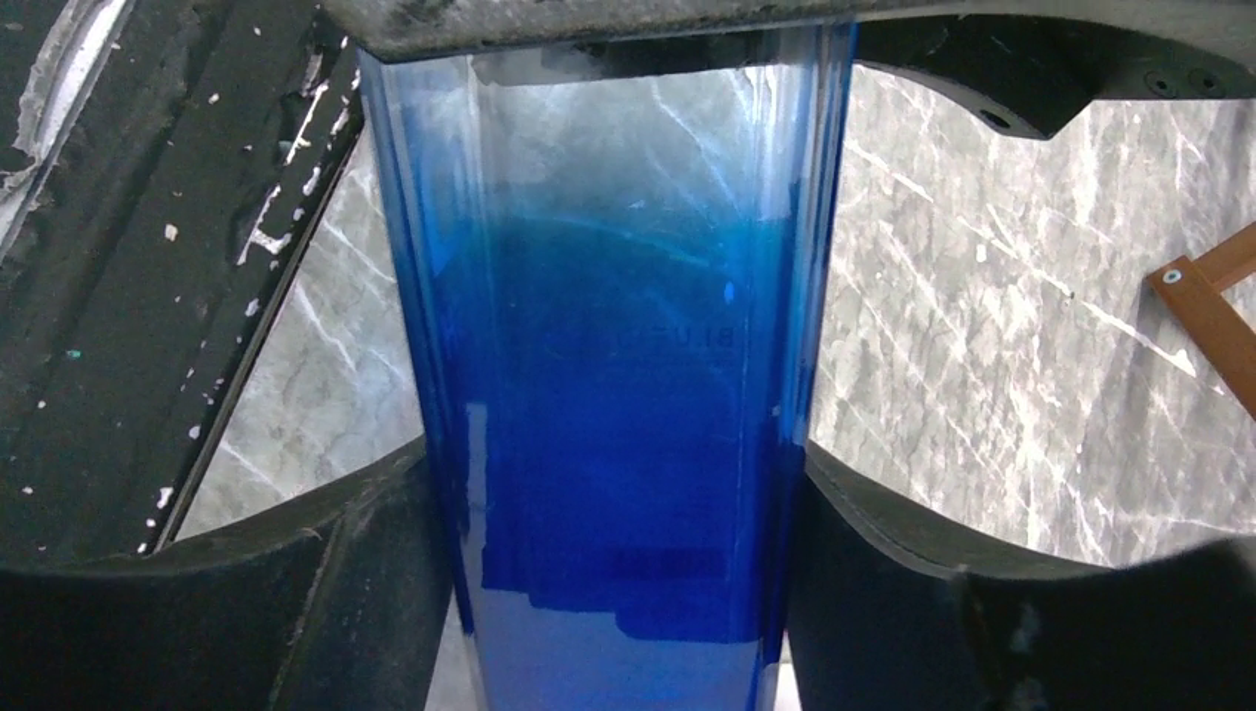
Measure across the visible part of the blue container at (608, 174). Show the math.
Actual span ≈ 5.7 cm
Edge pixels: (420, 391), (813, 366)
Span in the image = √((813 − 420)² + (391 − 366)²) = 394 px
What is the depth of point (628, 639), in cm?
10.8
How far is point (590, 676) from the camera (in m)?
0.112
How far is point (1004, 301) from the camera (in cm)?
30.5
